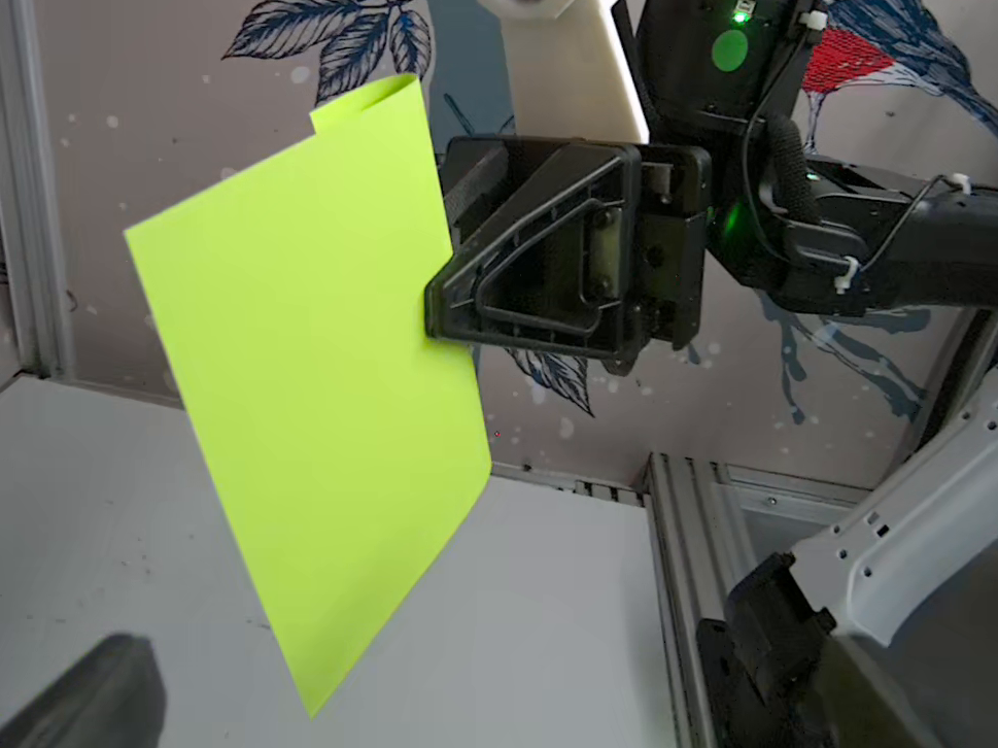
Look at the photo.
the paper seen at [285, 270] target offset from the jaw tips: 4 cm left, then 2 cm up, then 7 cm forward
